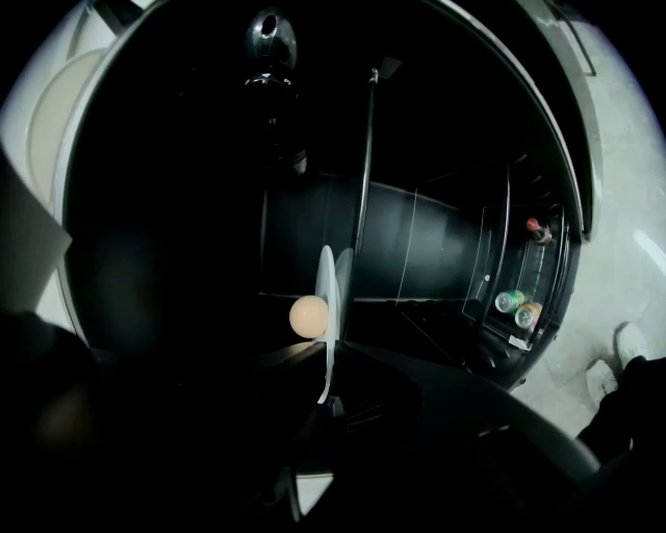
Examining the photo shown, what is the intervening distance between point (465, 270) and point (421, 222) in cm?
22.9

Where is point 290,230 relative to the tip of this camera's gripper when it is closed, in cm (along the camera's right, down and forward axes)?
(-8.1, -12.5, 21.0)

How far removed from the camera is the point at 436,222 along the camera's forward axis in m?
0.352

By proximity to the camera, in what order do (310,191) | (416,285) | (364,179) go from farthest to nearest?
(416,285) → (310,191) → (364,179)

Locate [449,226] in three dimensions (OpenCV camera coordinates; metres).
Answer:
(0.308, -0.103, 0.357)

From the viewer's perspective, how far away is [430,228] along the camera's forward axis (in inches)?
13.94

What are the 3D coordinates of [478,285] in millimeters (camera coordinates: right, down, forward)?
(492, 70, 420)

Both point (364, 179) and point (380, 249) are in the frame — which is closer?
point (364, 179)

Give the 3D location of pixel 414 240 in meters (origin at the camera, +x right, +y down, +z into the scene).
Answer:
(0.200, -0.059, 0.359)

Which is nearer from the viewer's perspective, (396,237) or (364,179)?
(364,179)

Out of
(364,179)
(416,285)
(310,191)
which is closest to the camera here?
(364,179)

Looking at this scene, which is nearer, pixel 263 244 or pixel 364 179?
pixel 364 179

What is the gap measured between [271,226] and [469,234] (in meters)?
0.529

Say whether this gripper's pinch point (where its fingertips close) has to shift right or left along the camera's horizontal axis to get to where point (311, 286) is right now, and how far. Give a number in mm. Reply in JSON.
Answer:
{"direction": "left", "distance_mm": 41}

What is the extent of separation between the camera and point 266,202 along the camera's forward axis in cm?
29.9

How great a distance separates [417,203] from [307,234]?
269mm

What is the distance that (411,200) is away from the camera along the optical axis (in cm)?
33.3

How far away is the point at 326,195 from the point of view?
30.4 cm

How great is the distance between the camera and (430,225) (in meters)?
0.352

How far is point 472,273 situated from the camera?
0.404 metres

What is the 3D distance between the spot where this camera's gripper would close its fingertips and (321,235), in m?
0.247

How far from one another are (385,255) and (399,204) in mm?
123

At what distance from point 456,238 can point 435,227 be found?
8.4 cm

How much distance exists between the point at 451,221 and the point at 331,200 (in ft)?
1.057

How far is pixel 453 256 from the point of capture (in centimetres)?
38.1

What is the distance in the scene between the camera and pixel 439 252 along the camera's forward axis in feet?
1.225
